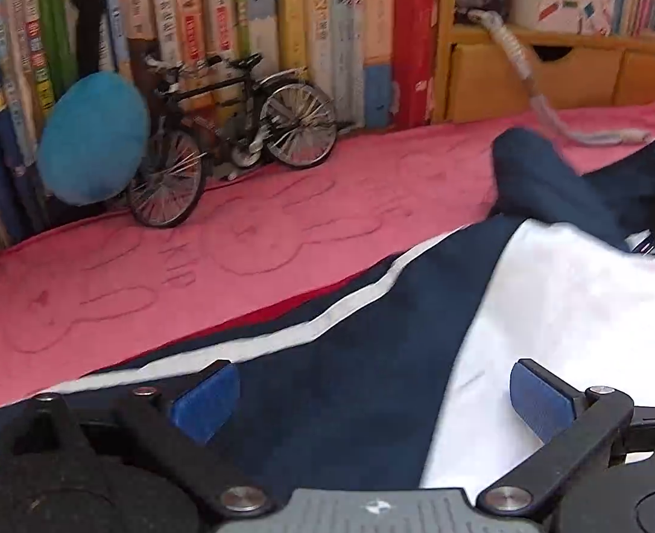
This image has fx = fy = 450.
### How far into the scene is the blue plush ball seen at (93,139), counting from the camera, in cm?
21.8 centimeters.

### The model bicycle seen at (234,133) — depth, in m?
0.292 meters.

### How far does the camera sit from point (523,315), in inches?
5.8 inches.

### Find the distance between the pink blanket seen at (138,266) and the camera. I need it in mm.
235 millimeters.

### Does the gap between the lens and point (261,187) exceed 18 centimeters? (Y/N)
Y.

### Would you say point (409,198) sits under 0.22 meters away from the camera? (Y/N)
N.

